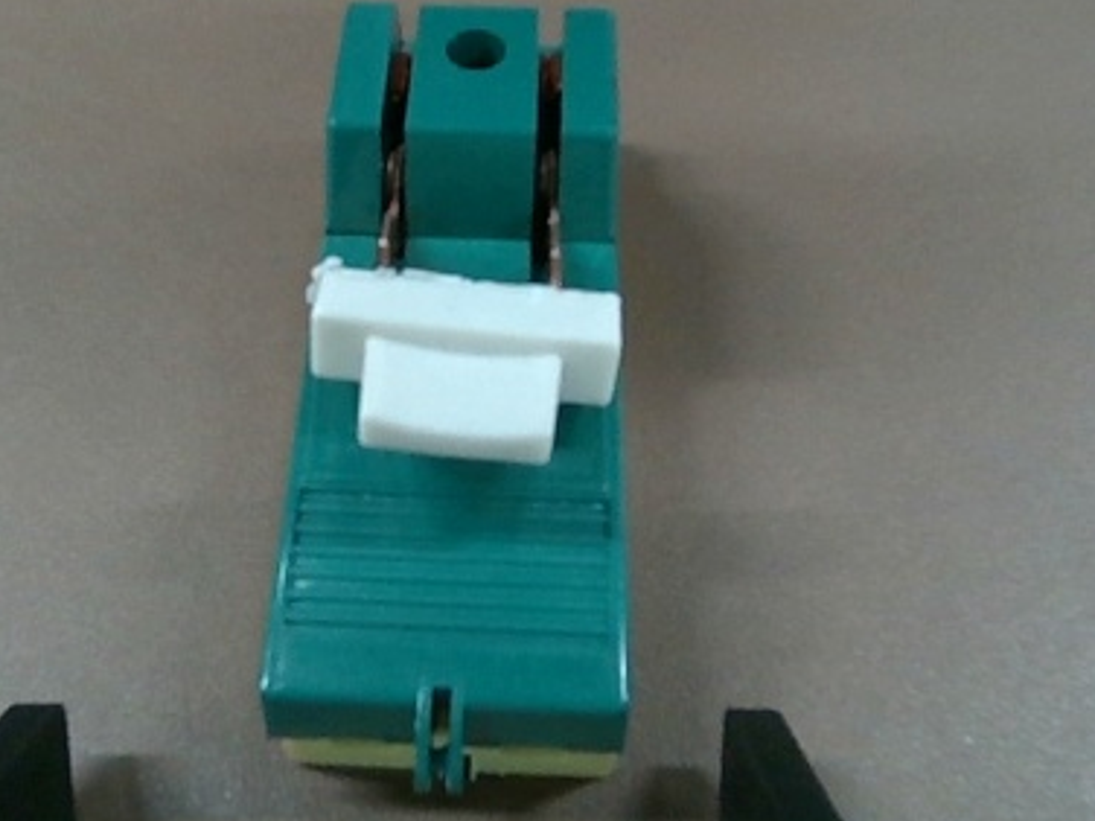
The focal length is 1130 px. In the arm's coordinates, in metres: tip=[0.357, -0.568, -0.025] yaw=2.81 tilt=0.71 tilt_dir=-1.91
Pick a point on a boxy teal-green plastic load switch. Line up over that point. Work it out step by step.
Boxy teal-green plastic load switch: pixel (447, 609)
Spot straight below the gripper: (395, 779)
Error right in the picture ≈ 0.009 m
Error up in the picture ≈ 0.008 m
Picture right, in the arm's axes = (cos(yaw), sin(yaw)) = (cos(2.81), sin(2.81)) = (-0.946, 0.326)
Picture up, in the arm's axes = (-sin(yaw), cos(yaw)) = (-0.326, -0.946)
Move = error right × picture right + error up × picture up = 0.009 × (-0.946, 0.326) + 0.008 × (-0.326, -0.946) = (-0.011, -0.005) m
Target = tip + move = (0.357, -0.568) + (-0.011, -0.005) = (0.346, -0.573) m
Distance to move = √((-0.011)² + (-0.005)²) = 0.012 m
Lined up already (within 0.02 m)? 0.012 < 0.02, so yes
